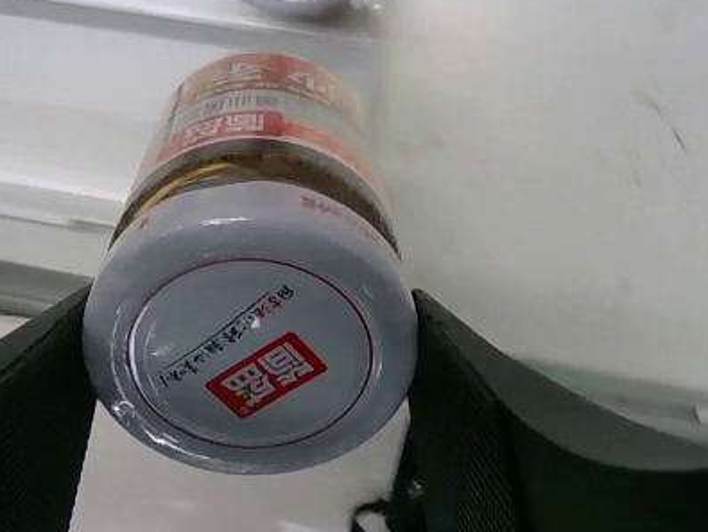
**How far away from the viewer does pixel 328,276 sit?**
4.5 inches

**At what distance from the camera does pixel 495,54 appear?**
13.4 inches

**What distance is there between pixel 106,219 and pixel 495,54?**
8.6 inches

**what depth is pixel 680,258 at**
14.5 inches

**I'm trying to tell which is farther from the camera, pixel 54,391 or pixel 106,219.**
Pixel 106,219

